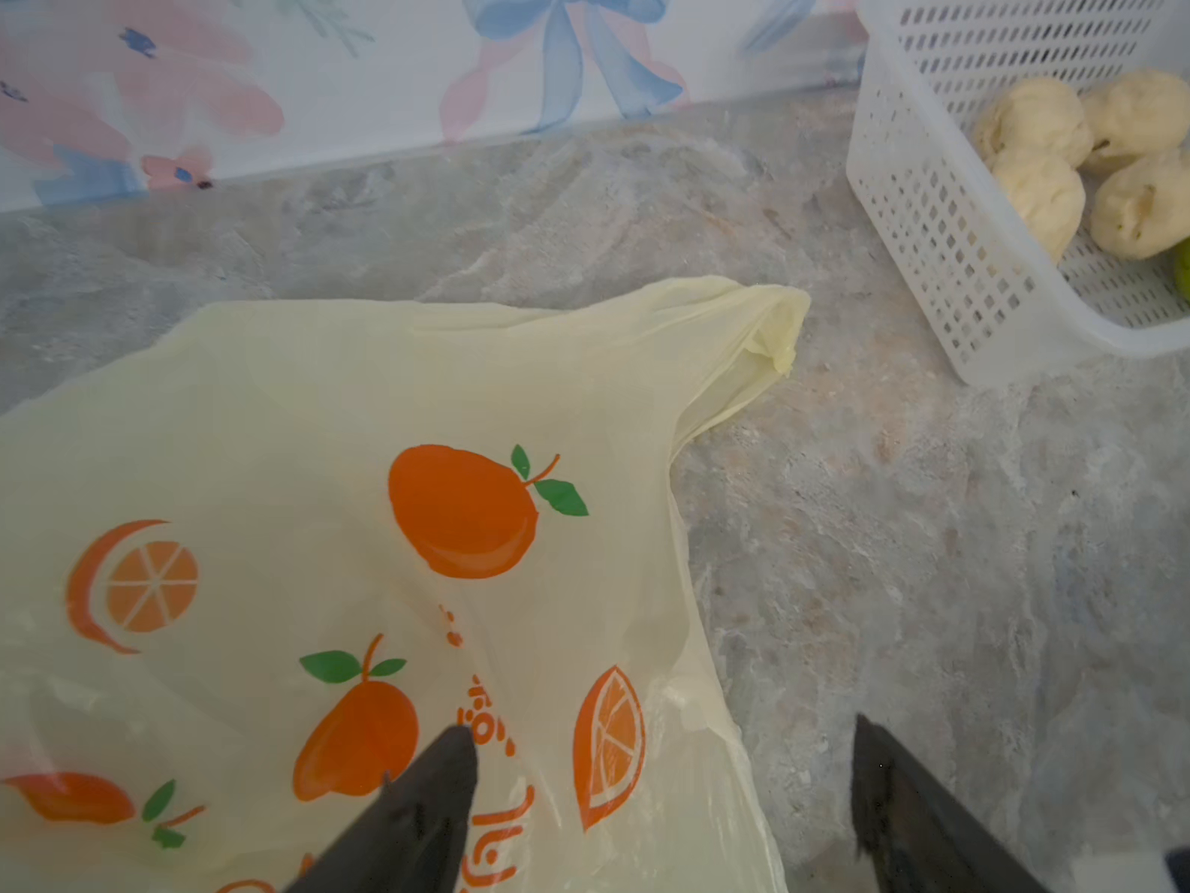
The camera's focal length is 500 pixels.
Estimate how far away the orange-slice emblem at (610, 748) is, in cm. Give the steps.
Actual size ≈ 3.0 cm
Edges: (573, 748), (645, 748)
Apparent size = 645 - 573 = 72 px
Distance from the camera = focal length * actual size / apparent size = 500 * 3.0 / 72 = 20.8 cm
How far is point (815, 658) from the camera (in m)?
0.258
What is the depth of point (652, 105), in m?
0.414
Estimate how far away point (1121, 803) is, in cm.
25.3
